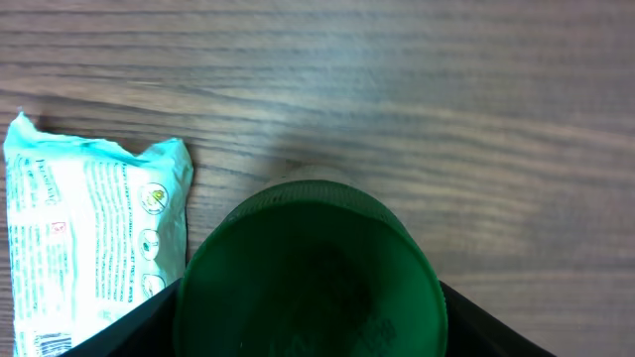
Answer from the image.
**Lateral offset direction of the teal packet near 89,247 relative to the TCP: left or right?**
left

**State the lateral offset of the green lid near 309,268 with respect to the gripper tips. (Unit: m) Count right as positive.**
-0.001

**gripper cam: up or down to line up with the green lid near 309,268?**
up

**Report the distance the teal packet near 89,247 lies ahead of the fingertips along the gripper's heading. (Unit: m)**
0.038

